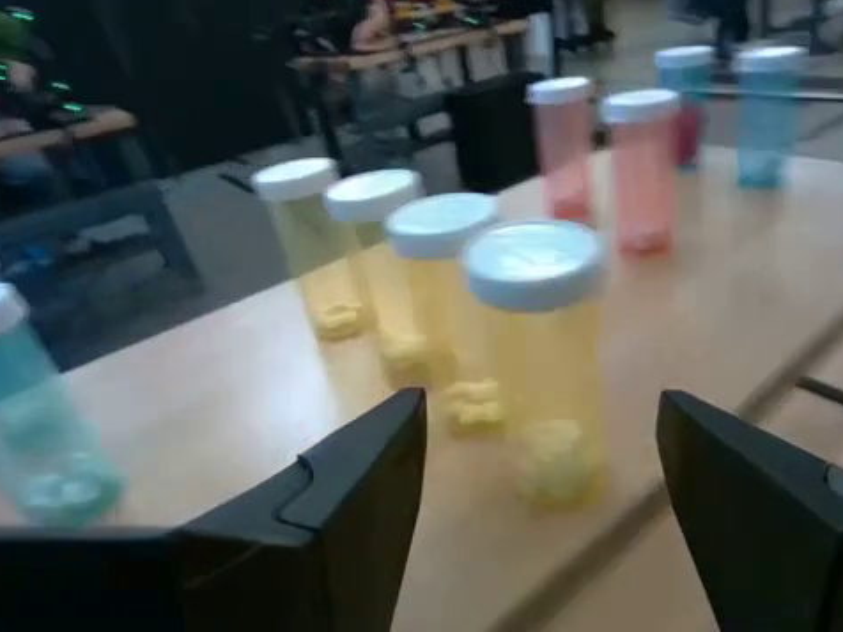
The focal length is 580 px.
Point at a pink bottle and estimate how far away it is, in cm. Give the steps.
Position in the image: (558, 98)
Opposite edges: (537, 150), (590, 150)
Size in pixels = 590 - 537 = 53 px
Actual size ≈ 2.5 cm
Distance = focal length × actual size / size in pixels = 580 × 2.5 / 53 = 27.4 cm
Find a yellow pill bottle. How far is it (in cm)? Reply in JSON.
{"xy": [535, 259], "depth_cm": 10.6}
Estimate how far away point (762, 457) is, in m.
0.077
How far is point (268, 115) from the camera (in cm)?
397.5
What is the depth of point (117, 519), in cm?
14.8
